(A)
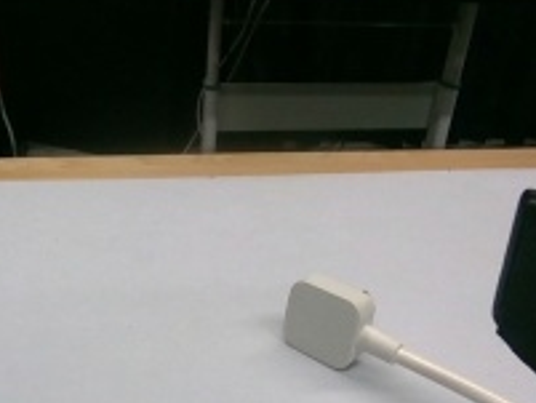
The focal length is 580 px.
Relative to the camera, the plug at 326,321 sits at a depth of 27.1 cm.
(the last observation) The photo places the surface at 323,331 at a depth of 27.3 cm.
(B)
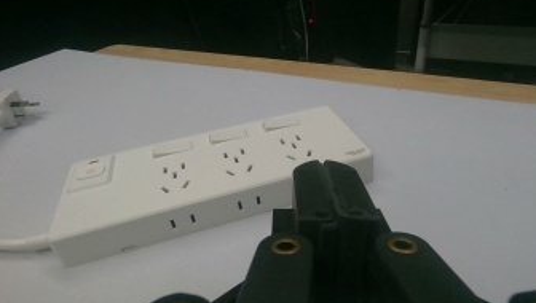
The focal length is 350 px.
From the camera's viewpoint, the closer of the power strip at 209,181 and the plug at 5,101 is the power strip.
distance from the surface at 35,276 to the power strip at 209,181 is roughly 11.9 cm
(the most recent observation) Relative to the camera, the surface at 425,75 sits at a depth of 45.2 cm.
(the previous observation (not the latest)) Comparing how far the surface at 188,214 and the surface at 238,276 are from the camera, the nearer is the surface at 238,276.
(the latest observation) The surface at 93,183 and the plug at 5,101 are 22.4 cm apart.
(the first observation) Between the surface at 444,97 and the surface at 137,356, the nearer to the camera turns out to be the surface at 137,356.
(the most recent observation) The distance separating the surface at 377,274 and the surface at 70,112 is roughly 43.7 cm.
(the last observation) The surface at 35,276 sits 21.3 cm from the camera.
